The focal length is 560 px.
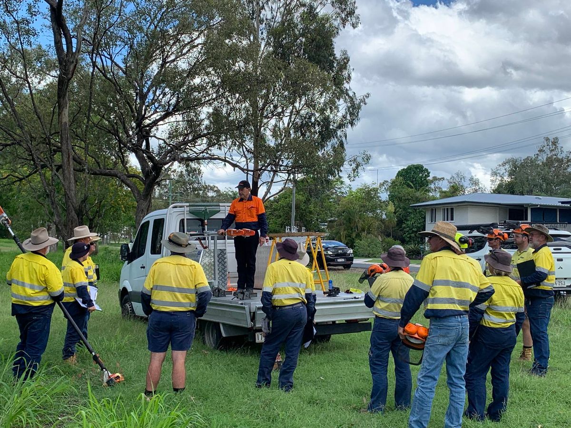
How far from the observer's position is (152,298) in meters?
5.75

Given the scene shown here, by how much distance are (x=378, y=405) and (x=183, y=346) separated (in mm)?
2039

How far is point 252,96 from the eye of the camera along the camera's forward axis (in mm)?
20656

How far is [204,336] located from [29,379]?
306 centimetres

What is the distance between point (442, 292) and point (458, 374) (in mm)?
754

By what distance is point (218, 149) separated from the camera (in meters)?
21.5

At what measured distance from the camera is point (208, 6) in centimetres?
1914

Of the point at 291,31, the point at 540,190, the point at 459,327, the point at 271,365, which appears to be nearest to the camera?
the point at 459,327

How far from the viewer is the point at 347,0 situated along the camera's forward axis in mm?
28016

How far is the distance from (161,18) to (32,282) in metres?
14.7

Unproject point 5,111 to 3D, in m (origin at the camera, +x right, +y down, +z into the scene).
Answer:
(-10.65, -3.91, 21.39)

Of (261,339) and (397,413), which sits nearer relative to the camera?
(397,413)

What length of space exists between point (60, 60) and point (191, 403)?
12692 mm

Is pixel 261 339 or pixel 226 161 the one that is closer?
pixel 261 339

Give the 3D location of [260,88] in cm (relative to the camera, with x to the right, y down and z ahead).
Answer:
(-93, -471, 2098)

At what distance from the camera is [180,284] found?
5730 mm

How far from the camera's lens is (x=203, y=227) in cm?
934

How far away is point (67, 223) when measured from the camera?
1708 cm

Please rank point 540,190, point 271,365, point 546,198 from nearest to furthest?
1. point 271,365
2. point 546,198
3. point 540,190

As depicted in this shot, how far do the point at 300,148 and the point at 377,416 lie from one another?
1785 centimetres

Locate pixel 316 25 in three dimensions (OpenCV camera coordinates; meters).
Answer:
(1.51, -9.28, 27.61)

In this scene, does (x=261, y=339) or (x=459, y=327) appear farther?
(x=261, y=339)

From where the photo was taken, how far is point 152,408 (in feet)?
15.4
